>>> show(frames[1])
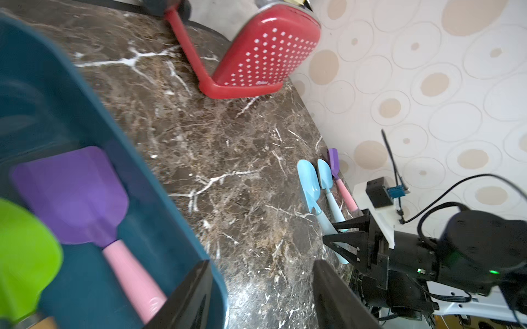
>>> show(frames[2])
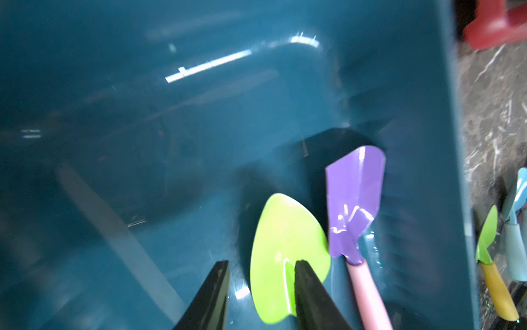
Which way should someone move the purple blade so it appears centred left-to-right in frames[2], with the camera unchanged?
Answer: left
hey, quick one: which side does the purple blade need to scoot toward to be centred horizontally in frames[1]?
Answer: right
